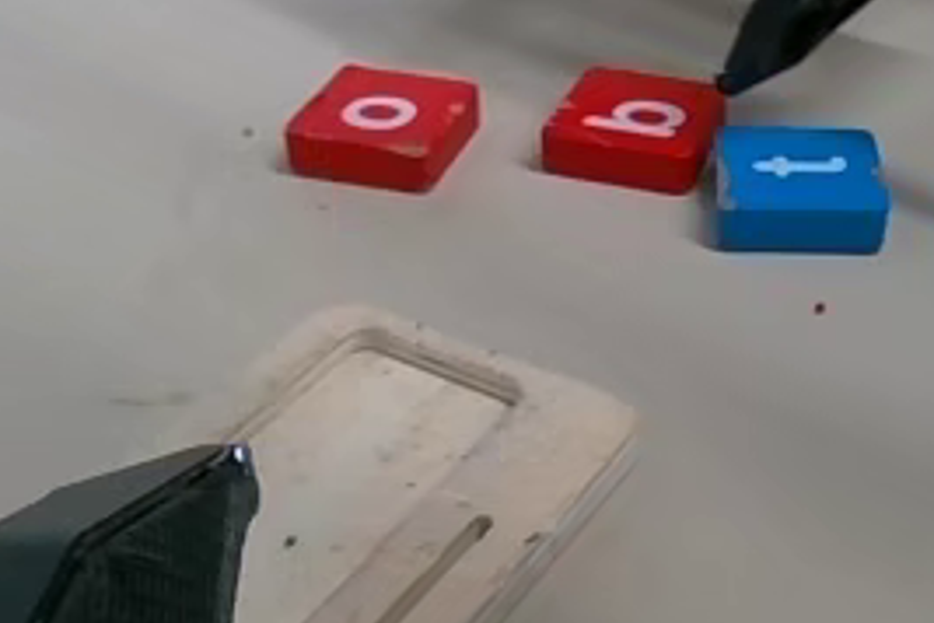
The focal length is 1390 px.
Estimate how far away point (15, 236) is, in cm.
24.7
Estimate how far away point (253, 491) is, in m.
0.105
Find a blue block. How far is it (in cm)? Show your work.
Pixel: (795, 187)
Edges: (717, 187), (885, 192)
Span in pixels = sqrt((885 - 717)**2 + (192 - 187)**2) = 168 px
Actual span ~ 3.0 cm
Distance from the camera = focal length * actual span / span in pixels = 1390 * 3.0 / 168 = 24.8 cm
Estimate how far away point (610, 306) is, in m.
0.236
